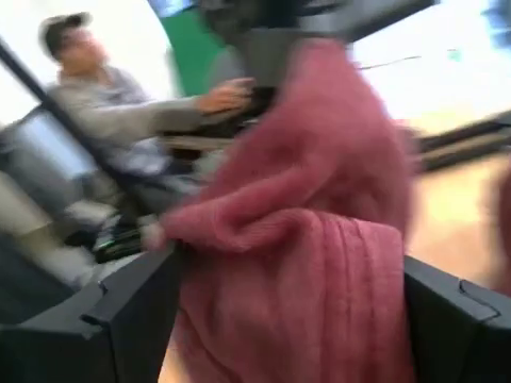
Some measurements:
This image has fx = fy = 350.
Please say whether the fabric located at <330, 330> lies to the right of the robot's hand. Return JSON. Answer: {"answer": true}
